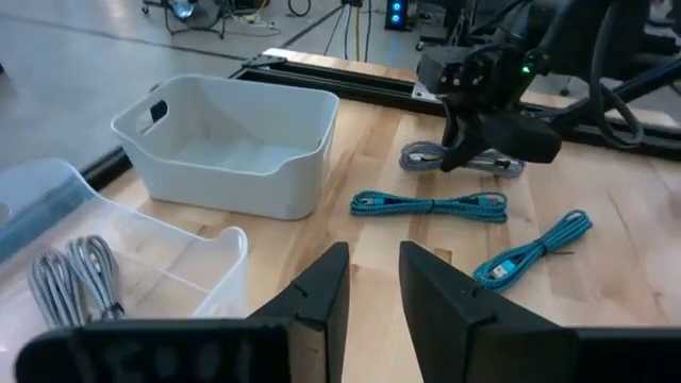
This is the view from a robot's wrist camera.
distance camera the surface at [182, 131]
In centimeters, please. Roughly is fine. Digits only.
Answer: 40
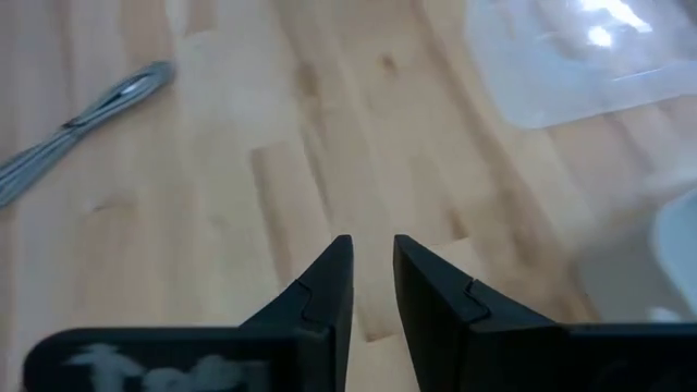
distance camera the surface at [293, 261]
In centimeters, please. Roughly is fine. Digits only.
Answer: 24
